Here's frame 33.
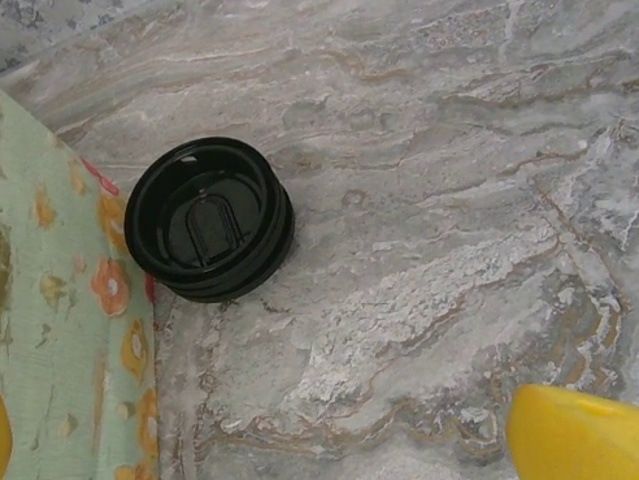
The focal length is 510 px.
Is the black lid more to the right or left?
left
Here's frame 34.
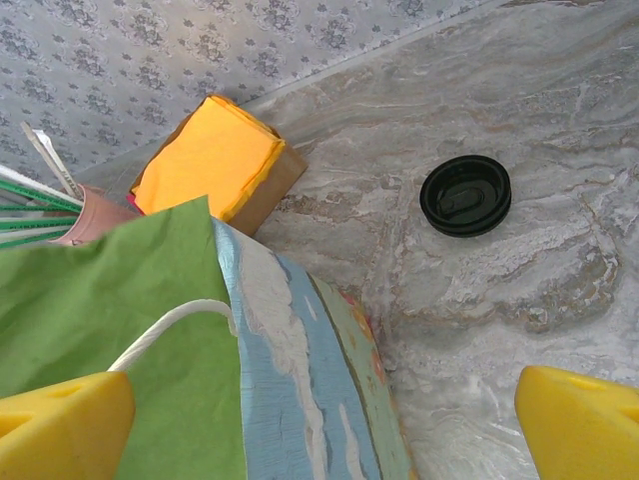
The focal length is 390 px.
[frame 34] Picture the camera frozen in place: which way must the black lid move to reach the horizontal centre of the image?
left
